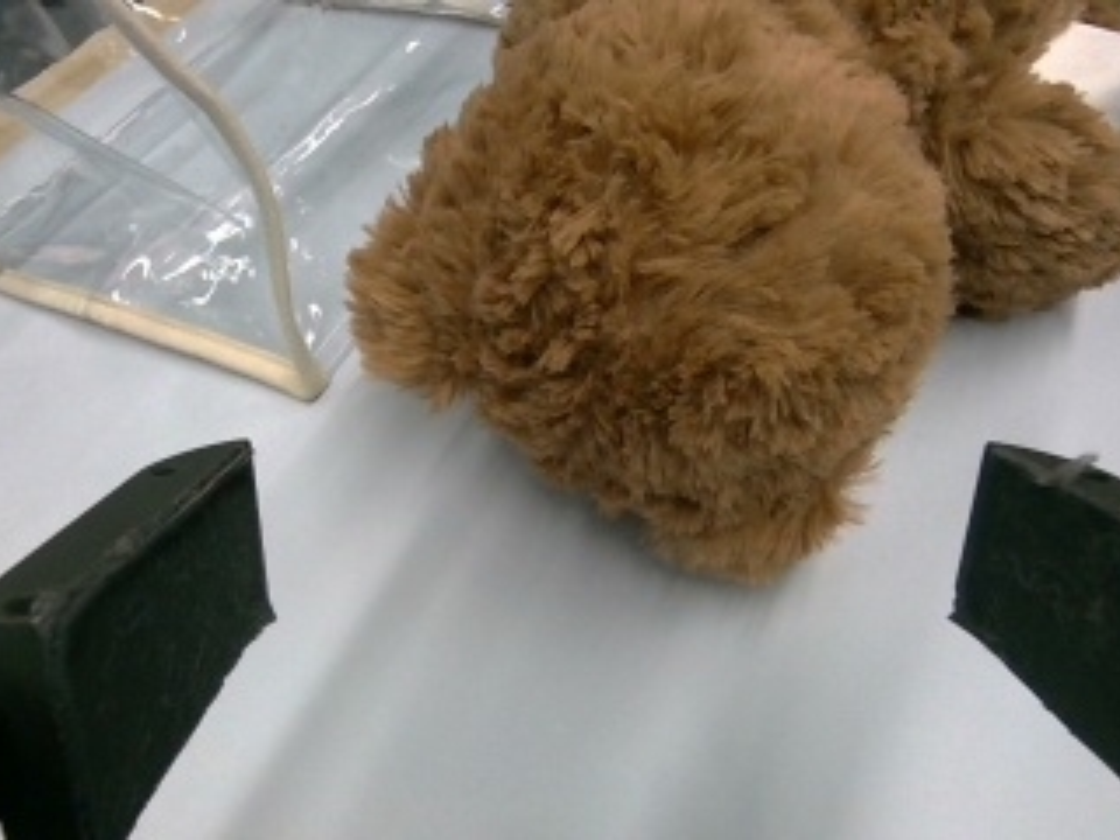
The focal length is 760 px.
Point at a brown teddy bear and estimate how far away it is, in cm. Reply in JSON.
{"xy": [736, 183], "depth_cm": 13.8}
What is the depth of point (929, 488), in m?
0.219
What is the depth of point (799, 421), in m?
0.154
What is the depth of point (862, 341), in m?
0.150
